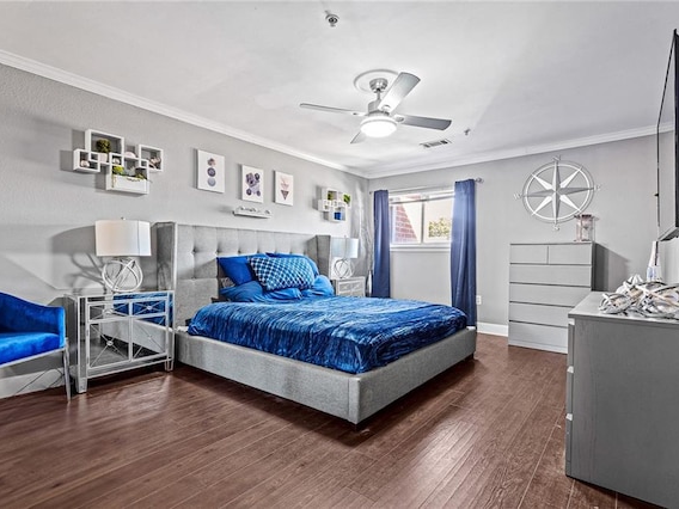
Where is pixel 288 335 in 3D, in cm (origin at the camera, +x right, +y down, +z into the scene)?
(-36, 57, 257)

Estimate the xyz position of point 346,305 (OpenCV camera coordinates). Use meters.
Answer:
(0.06, 0.48, 3.44)

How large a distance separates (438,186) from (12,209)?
4.77 meters

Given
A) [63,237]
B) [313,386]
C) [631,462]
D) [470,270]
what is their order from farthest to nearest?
[470,270], [63,237], [313,386], [631,462]

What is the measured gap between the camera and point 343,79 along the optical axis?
9.50ft

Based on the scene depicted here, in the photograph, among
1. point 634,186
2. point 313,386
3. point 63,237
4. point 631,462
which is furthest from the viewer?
point 634,186

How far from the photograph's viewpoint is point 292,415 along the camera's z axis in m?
2.38

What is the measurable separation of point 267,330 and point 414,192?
3.74 m

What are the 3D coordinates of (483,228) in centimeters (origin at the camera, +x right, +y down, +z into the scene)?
(198, -35, 503)

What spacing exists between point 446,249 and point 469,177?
1.07m

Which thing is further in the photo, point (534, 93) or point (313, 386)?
point (534, 93)

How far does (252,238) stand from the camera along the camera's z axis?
4250 millimetres

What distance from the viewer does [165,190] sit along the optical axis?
359cm

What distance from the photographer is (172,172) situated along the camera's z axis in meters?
3.64

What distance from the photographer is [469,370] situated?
3320 mm

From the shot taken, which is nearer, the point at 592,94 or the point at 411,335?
the point at 411,335

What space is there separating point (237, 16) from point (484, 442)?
2.86 m

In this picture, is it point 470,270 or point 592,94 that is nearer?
point 592,94

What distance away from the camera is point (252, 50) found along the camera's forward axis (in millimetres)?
2539

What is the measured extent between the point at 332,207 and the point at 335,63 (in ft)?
9.07

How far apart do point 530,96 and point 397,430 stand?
9.67 feet

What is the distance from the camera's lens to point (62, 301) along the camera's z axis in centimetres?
289

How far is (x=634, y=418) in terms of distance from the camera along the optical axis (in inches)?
61.8
